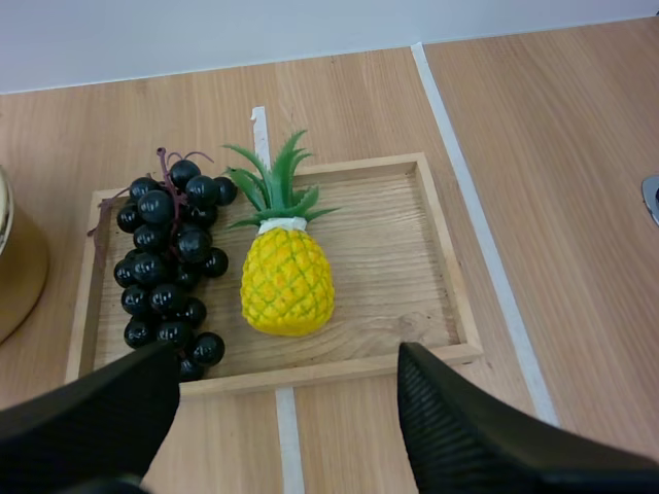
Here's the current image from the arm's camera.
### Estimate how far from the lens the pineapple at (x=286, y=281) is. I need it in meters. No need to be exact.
Its depth is about 0.23 meters.

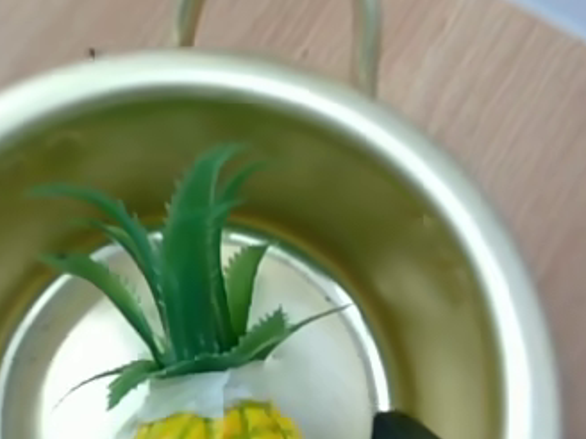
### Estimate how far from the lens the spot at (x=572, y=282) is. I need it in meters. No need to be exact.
Its depth is about 0.22 meters.

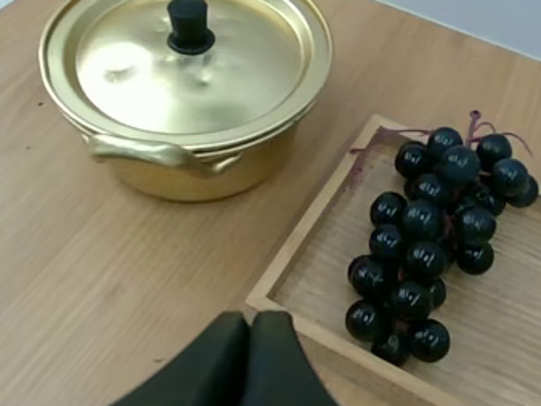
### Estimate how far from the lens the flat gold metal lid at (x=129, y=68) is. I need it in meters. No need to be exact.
Its depth is about 0.36 meters.

